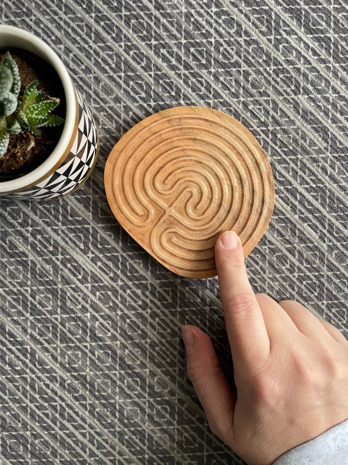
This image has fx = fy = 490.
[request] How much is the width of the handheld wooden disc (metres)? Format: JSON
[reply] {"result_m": 0.107}
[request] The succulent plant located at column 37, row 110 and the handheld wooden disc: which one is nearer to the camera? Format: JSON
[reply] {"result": "succulent plant"}
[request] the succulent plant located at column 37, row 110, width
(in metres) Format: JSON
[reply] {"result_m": 0.026}
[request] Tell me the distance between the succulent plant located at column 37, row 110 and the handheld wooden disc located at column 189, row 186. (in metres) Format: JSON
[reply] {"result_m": 0.119}
